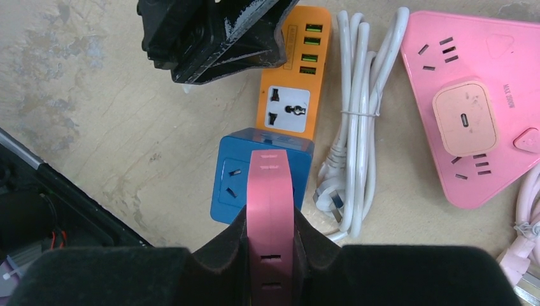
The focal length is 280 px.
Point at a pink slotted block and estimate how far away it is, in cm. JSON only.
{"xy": [270, 204], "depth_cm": 9.7}
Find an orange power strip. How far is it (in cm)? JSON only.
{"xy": [291, 82], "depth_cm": 21.9}
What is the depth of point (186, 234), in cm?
30.2
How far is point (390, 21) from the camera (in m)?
0.224
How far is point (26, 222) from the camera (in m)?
0.286
